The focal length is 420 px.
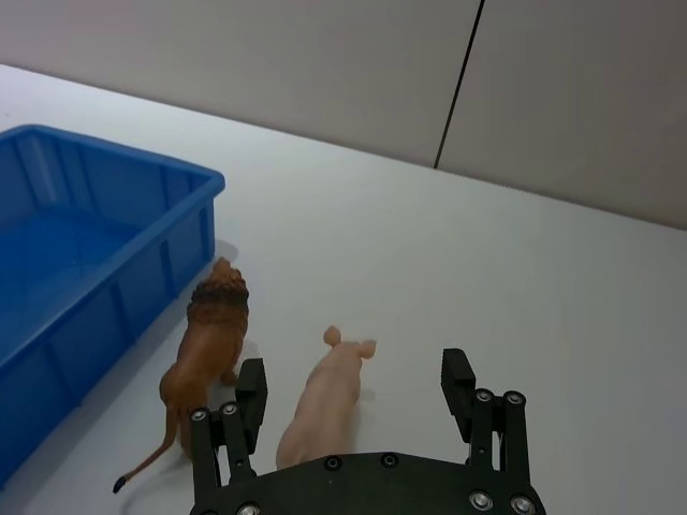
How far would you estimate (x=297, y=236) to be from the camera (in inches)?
15.27

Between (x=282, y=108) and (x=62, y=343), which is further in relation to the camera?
(x=282, y=108)

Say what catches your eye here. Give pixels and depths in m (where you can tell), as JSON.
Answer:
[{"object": "pig", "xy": [329, 392], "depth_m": 0.215}, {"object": "lion", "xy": [208, 344], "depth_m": 0.217}, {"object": "box", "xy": [96, 259]}]

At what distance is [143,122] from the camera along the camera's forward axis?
0.527 metres

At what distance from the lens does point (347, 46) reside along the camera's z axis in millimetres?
493

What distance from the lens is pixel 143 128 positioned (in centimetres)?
51.7

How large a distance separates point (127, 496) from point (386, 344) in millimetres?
176

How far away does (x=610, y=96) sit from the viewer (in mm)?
447

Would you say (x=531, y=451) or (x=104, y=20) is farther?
(x=104, y=20)

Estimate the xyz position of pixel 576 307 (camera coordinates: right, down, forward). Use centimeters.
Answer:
(20.1, 4.2, 35.7)

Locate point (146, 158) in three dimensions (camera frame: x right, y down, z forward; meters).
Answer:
(-0.147, -0.076, 0.320)

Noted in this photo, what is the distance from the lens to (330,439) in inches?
7.90

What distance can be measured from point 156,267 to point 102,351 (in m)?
0.058

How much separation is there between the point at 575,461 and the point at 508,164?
36.9cm

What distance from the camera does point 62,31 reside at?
571mm

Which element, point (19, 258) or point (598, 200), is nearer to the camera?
point (19, 258)

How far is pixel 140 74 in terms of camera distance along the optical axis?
1.899 feet

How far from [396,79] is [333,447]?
43.1cm
